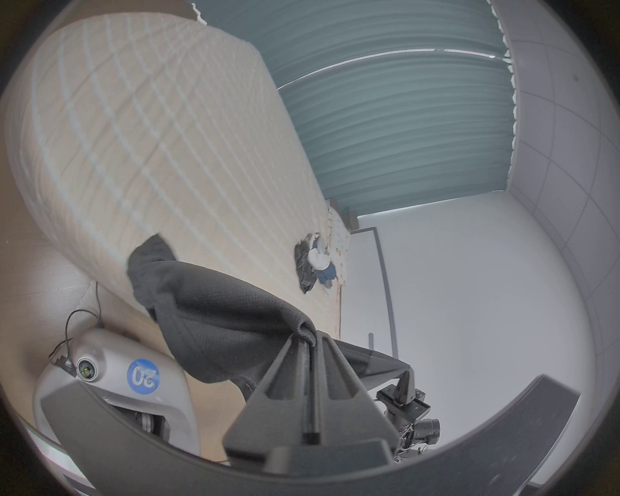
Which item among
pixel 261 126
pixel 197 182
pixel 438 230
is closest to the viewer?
pixel 197 182

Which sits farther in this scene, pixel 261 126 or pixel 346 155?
pixel 346 155

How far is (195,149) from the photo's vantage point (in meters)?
0.349

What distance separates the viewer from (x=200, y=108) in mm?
351

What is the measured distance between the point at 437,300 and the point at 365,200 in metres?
1.393

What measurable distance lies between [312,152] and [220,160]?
1.437 metres

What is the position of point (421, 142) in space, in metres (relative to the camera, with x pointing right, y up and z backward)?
(1.154, 1.080, -1.343)

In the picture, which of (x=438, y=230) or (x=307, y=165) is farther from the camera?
(x=438, y=230)

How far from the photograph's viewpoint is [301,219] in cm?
97.9

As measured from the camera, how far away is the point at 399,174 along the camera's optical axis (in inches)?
65.31

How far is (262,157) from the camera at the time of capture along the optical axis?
2.186ft

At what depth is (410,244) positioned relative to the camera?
1541 mm

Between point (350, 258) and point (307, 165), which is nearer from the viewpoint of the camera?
point (307, 165)

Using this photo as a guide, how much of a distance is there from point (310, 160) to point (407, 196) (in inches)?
49.08

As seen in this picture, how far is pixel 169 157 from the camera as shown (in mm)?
278

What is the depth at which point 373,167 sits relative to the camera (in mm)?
1662

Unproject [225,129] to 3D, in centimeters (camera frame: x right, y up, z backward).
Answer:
(-28.5, 40.4, -45.9)

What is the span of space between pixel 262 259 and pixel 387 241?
149.0cm

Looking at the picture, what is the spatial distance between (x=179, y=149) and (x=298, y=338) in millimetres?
473

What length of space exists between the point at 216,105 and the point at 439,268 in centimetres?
182.7

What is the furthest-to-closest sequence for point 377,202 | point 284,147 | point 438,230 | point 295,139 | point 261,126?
point 377,202 > point 438,230 > point 295,139 > point 284,147 > point 261,126

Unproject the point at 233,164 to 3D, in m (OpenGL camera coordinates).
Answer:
(-0.249, 0.275, -0.491)

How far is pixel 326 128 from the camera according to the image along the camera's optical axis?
142.8 centimetres
